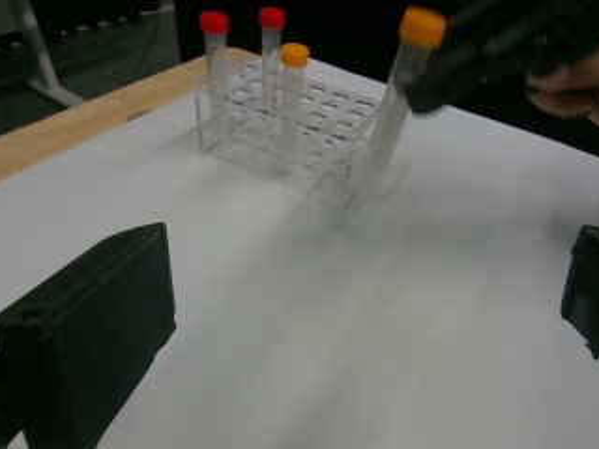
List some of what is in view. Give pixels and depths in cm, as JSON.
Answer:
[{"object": "rack", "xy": [326, 141], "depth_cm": 33.3}]

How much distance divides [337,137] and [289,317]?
0.479ft

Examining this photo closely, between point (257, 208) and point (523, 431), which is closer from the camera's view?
point (523, 431)

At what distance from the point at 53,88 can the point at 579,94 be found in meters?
1.837

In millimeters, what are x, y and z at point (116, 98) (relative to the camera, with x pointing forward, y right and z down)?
(513, -222, -155)

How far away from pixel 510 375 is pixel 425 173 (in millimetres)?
221

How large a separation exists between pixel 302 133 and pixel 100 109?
28.5 cm

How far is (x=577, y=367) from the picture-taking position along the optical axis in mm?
258

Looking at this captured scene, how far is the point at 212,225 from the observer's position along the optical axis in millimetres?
336

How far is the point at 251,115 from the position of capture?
0.353 meters

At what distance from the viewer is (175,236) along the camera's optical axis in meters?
0.325

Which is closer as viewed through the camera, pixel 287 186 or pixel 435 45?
pixel 435 45

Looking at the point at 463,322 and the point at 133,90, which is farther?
the point at 133,90

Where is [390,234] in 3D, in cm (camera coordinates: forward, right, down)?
(34.3, 7.8, 0.9)

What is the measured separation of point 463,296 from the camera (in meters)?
0.298

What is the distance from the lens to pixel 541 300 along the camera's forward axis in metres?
0.299

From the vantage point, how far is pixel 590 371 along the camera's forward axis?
25.6cm

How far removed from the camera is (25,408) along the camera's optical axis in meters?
0.062
